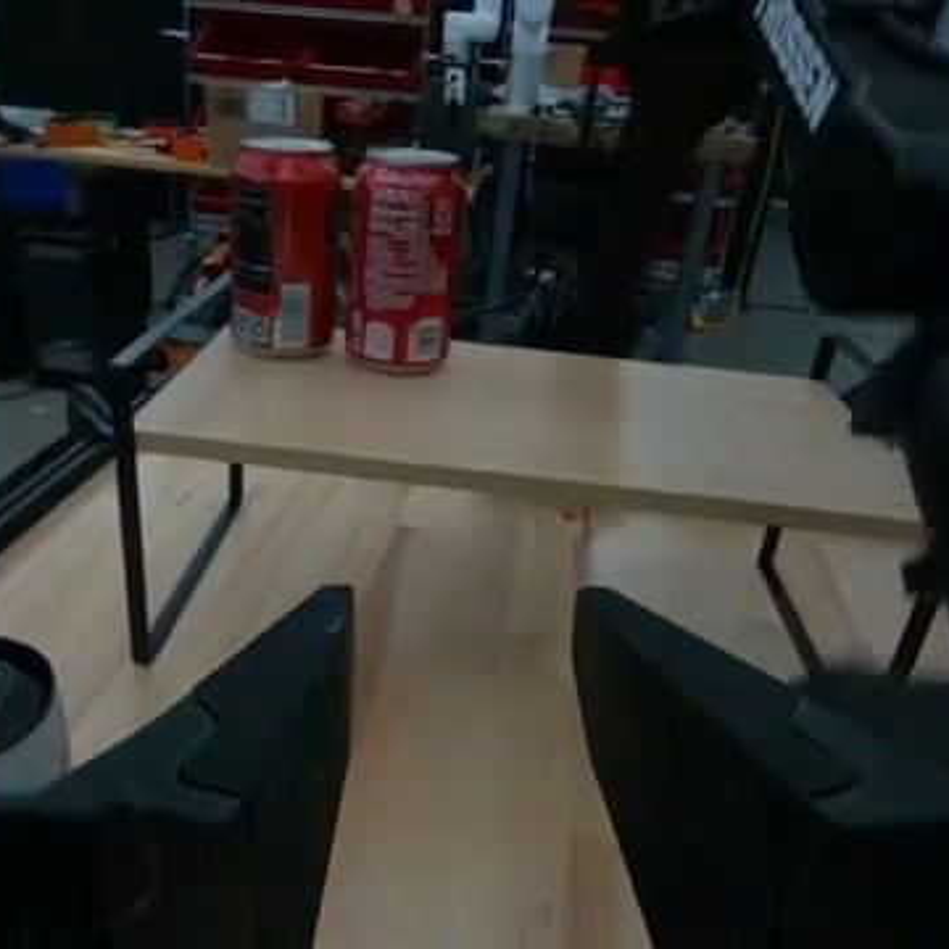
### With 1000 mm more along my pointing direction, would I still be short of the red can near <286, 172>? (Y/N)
N

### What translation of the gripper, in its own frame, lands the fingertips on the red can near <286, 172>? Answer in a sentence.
The gripper should go 72 mm left, 55 mm up and 417 mm forward.

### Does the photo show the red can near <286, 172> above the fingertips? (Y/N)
Y.

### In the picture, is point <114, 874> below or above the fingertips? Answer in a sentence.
In the picture, point <114, 874> is below the fingertips.

